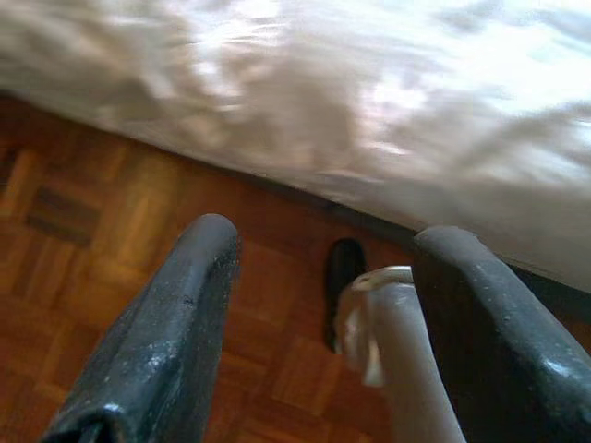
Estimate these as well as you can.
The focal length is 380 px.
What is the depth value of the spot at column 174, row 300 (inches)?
About 2.5 inches.

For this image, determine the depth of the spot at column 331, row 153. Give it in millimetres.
About 278 millimetres.

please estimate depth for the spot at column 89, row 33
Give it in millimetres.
About 264 millimetres.

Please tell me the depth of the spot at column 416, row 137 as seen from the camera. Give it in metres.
About 0.257 metres.

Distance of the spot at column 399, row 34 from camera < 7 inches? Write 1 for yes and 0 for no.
0

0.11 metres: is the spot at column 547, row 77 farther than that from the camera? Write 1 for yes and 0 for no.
1

